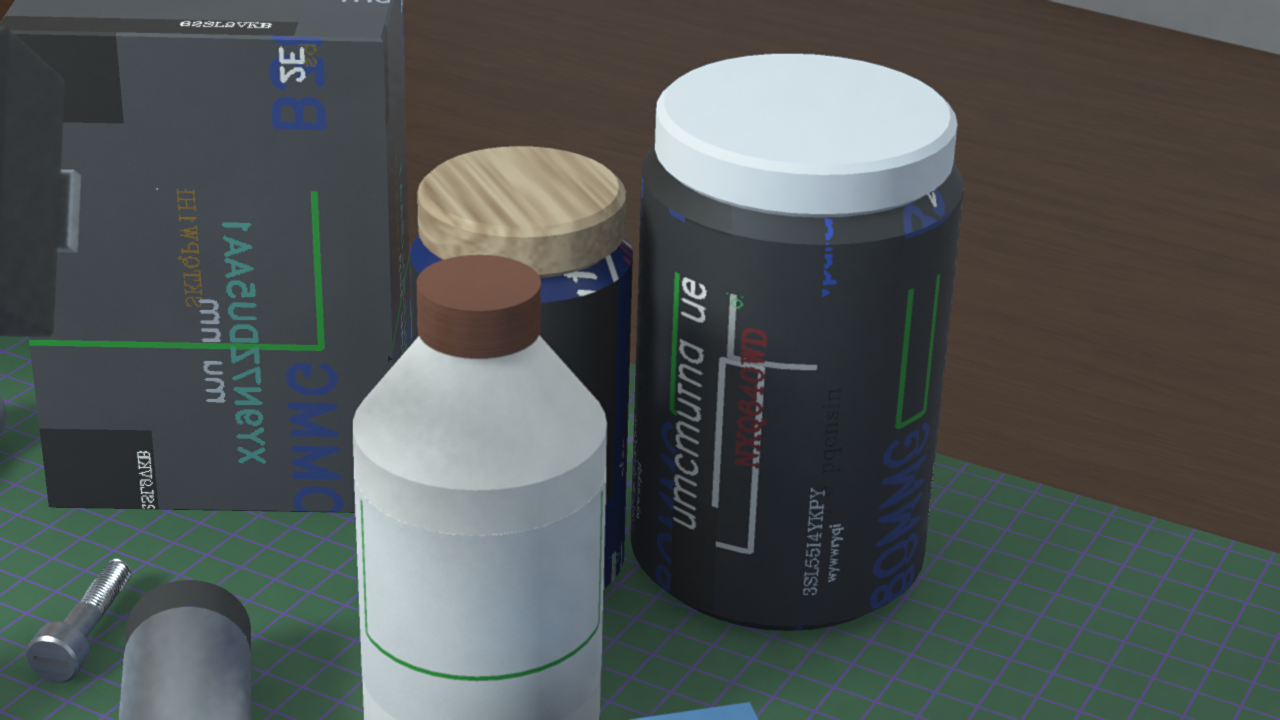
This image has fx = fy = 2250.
(1) Estimate how far from the lens the bottle located at (480,512) is. Round it.
Solution: Around 54 cm
(2) Depth to the point at (130,196), please. Round it.
Solution: Around 64 cm
(3) I want to know how far the bolt located at (69,636) is from the camera. Round it.
Solution: Around 61 cm
(4) Need the farther of the point at (628,213) and the jar located at (792,336) from the camera.
Solution: The point at (628,213)
